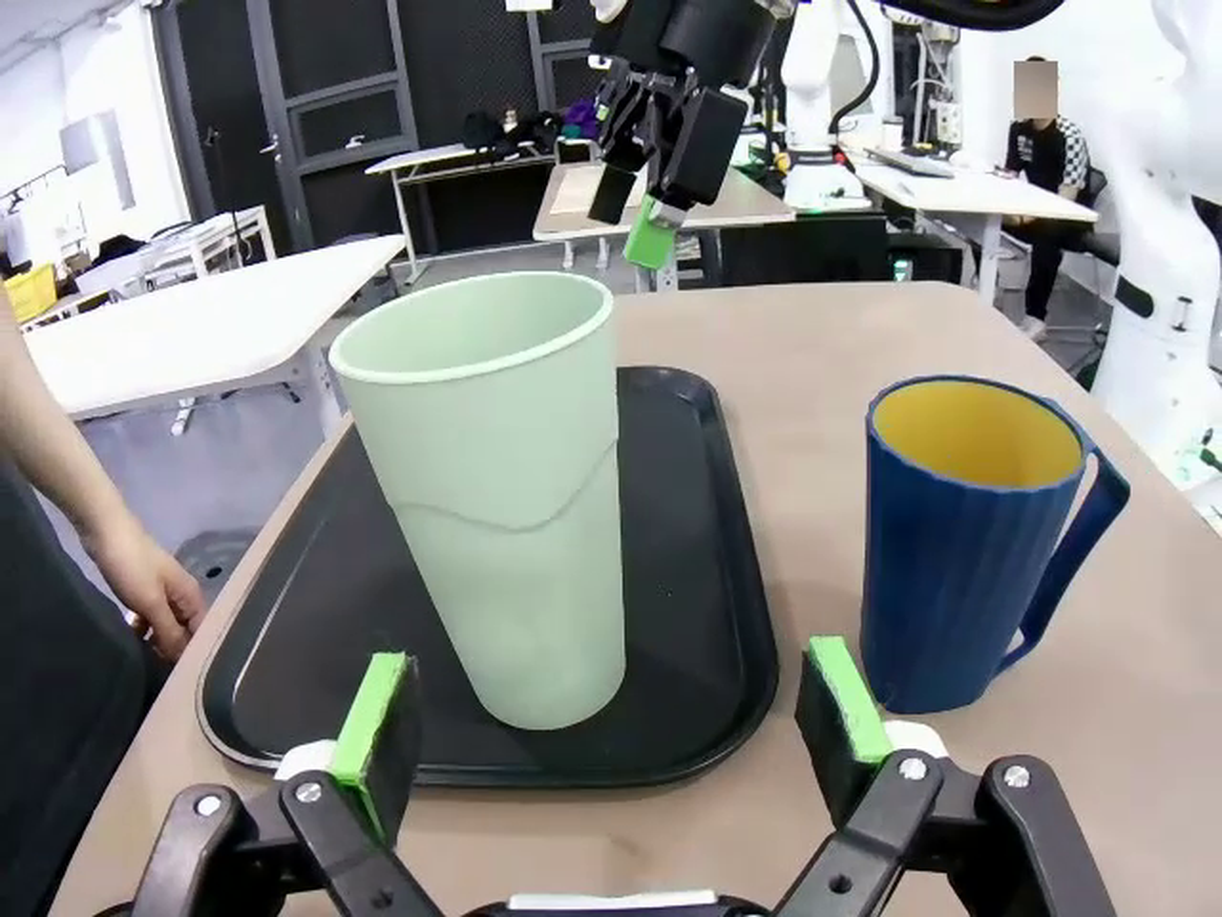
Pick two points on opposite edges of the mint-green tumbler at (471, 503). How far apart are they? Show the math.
True size ≈ 7.2 cm
Edges: (391, 507), (618, 497)
Size in pixels = √((618 − 391)² + (507 − 497)²) = 227 px
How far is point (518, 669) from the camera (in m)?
0.235
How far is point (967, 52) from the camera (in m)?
3.497
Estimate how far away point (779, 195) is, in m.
1.679
